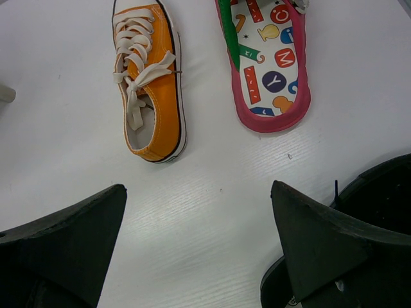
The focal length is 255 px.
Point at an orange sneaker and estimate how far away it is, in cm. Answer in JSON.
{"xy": [149, 96], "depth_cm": 30.4}
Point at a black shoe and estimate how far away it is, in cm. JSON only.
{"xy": [379, 205], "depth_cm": 24.1}
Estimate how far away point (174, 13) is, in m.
0.363
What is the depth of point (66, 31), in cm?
40.4
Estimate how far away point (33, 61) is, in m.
0.411
